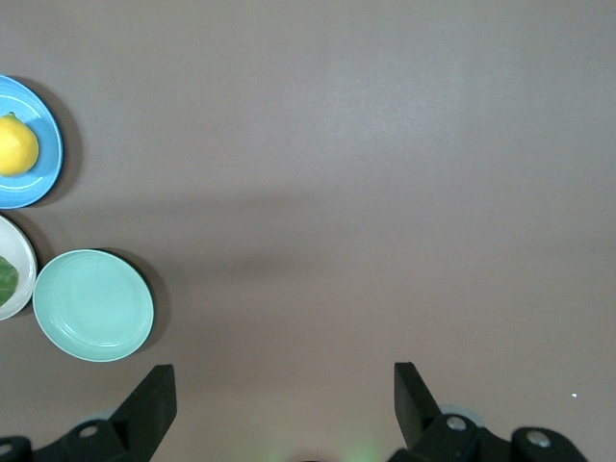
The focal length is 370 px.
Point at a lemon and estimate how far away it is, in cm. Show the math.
Location: (16, 144)
Edges: (19, 120), (19, 173)
Span in pixels = 173 - 120 = 53 px
Physical span: about 7.6 cm
Distance from the camera = focal length * physical span / span in pixels = 370 * 7.6 / 53 = 53.1 cm
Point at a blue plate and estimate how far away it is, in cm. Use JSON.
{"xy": [47, 168], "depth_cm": 56.4}
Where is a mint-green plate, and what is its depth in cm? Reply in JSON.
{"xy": [92, 304], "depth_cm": 62.0}
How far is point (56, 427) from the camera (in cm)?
69.1
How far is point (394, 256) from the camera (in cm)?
60.2
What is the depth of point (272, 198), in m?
0.584
